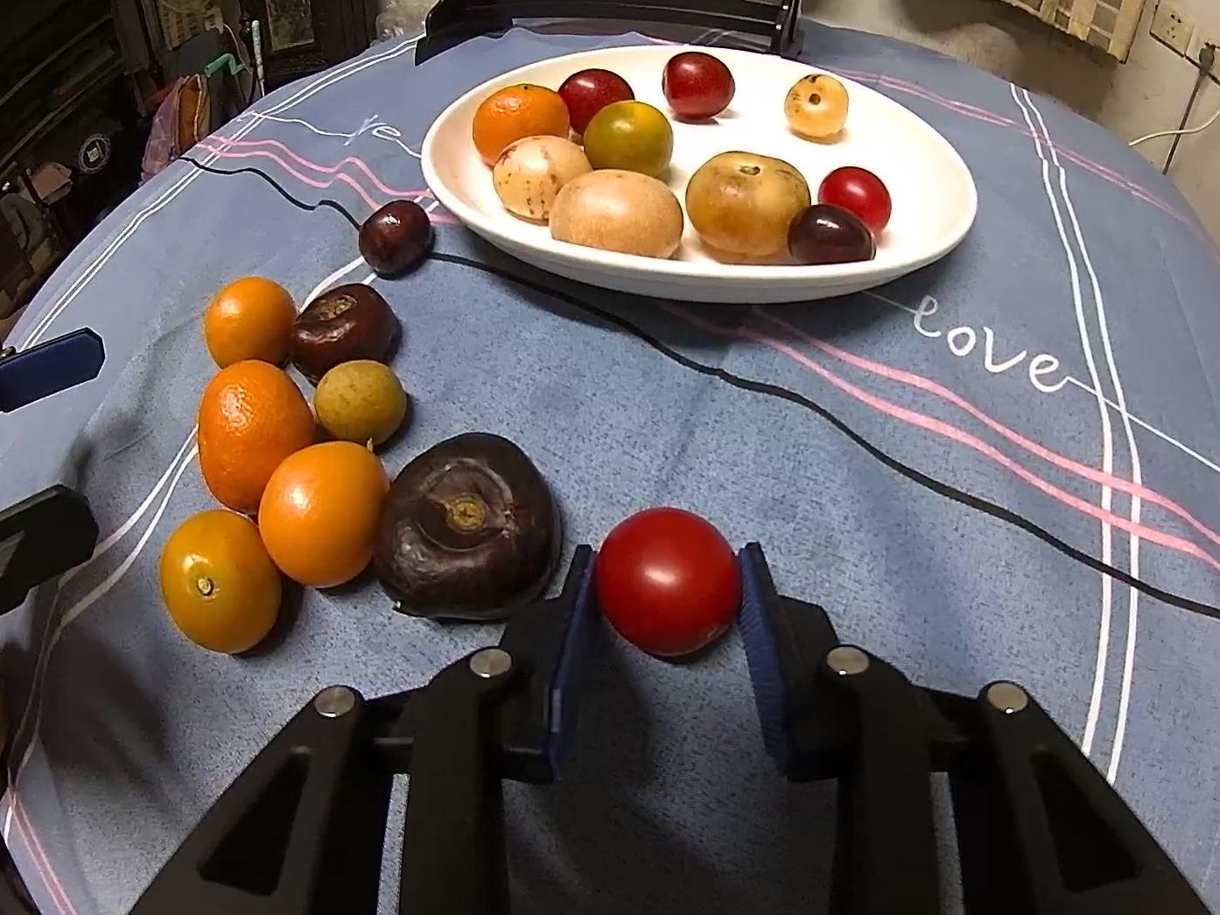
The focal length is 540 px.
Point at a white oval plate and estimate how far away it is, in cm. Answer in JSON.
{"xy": [933, 238], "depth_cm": 17.9}
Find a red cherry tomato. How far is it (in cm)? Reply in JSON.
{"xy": [668, 581], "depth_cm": 10.4}
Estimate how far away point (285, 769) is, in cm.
4.8
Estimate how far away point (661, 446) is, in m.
0.15
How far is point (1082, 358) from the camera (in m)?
0.17
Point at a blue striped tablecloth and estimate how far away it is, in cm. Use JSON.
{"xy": [854, 466], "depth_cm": 14.5}
